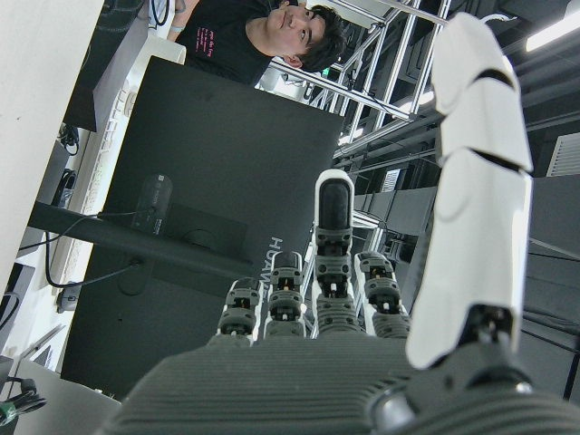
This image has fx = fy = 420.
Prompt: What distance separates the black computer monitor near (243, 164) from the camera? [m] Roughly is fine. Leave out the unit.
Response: 0.65

